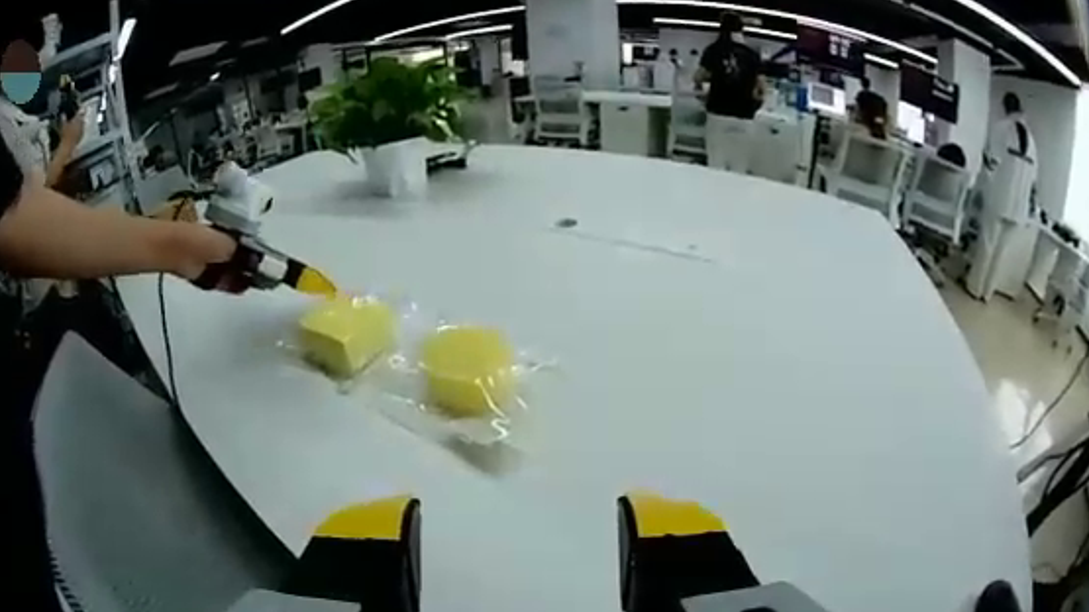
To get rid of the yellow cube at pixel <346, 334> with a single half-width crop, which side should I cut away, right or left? Left.
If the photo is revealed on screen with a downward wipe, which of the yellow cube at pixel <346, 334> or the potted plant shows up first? The potted plant.
